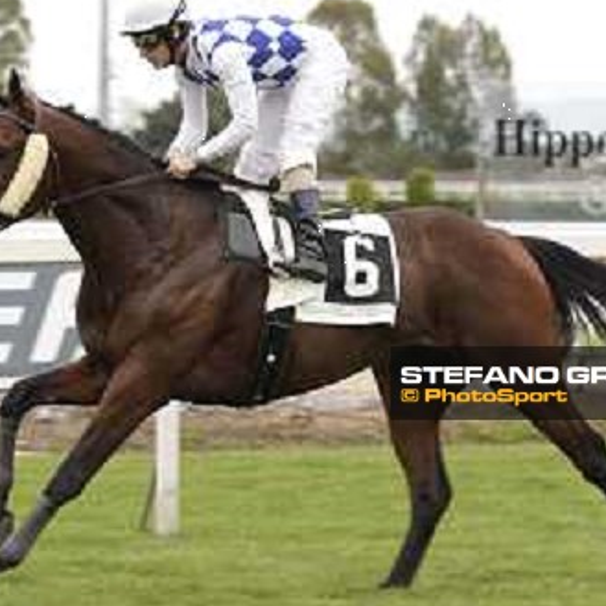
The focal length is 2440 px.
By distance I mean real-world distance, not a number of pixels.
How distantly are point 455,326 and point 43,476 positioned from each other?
3196 mm

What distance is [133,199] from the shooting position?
7.57 meters

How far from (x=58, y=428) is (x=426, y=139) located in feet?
161

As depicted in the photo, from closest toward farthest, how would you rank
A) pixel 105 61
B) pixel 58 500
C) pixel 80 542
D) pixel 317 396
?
1. pixel 58 500
2. pixel 80 542
3. pixel 317 396
4. pixel 105 61

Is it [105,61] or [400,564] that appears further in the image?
[105,61]

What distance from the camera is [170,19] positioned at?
24.2 feet

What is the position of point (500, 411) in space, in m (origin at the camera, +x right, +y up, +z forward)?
(0.98, -0.54, 12.18)

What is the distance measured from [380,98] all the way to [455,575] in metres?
53.9

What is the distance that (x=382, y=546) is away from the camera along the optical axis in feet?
28.4

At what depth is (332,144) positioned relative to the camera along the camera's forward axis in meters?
56.9

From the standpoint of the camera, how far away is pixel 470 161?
60743 mm

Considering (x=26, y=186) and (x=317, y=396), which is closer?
(x=26, y=186)

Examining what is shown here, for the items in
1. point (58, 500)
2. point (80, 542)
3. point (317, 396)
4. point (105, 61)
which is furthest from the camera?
point (105, 61)

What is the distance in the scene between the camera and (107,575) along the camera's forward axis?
7.88 m

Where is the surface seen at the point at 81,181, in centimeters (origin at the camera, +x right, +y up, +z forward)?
(-69, 38, 756)

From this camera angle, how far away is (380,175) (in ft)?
184

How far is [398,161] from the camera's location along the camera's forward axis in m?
57.6

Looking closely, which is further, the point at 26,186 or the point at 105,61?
the point at 105,61

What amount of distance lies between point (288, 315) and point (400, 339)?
1.39 feet

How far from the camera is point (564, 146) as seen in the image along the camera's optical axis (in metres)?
33.9

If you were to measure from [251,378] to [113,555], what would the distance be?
1.07 meters

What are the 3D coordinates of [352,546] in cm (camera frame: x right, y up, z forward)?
(18, -86, 864)

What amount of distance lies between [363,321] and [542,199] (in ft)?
81.8
